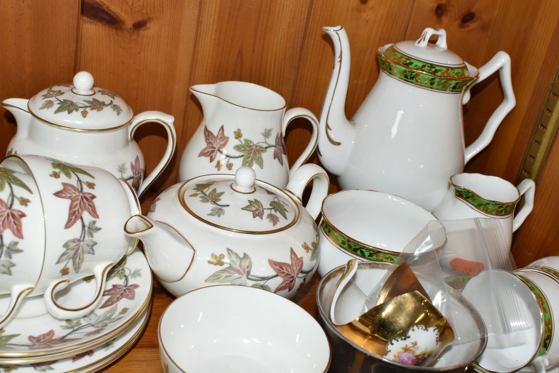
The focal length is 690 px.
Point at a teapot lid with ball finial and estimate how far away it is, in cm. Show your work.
Location: (238, 203)
Edge pixels: (179, 192), (299, 214)
Size in pixels = sqrt((299 - 179)^2 + (214 - 192)^2) = 122 px
True size: about 11.1 cm
Distance = focal length * true size / size in pixels = 690 * 11.1 / 122 = 62.8 cm
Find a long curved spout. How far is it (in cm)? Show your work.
Location: (336, 108)
Edge pixels: (333, 173), (340, 25)
Size in pixels = sqrt((340 - 333)^2 + (173 - 25)^2) = 148 px
True size: about 16.0 cm
Distance = focal length * true size / size in pixels = 690 * 16.0 / 148 = 74.6 cm
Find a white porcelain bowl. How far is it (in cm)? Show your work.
Location: (366, 227)
Edge pixels: (320, 238), (430, 212)
Size in pixels = sqrt((430 - 320)^2 + (238 - 212)^2) = 113 px
True size: about 12.0 cm
Distance = focal length * true size / size in pixels = 690 * 12.0 / 113 = 73.3 cm
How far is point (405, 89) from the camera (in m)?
0.718
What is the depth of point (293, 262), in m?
0.613
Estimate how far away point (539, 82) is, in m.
0.744
